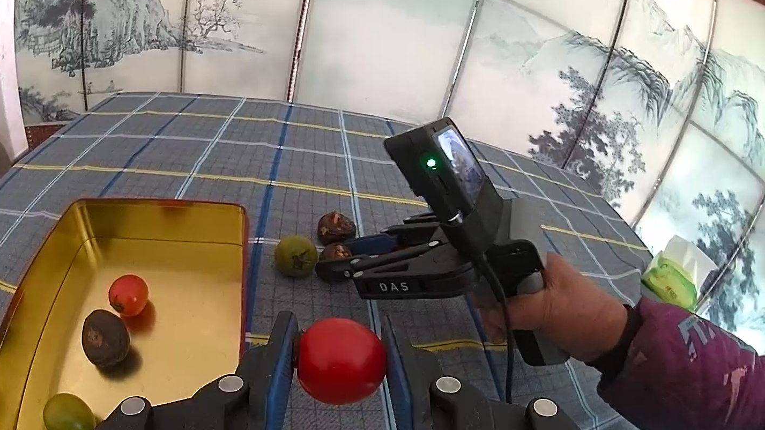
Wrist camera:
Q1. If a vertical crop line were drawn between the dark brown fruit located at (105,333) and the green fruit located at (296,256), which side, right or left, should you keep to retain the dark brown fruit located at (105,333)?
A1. left

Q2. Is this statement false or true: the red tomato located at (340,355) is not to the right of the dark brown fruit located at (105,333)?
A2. false

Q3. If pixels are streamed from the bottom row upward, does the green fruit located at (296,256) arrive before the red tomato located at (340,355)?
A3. no

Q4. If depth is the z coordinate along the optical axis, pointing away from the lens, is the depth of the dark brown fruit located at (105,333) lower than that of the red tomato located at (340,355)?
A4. no

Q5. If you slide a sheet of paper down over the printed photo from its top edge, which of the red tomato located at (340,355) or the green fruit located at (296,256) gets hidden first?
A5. the green fruit

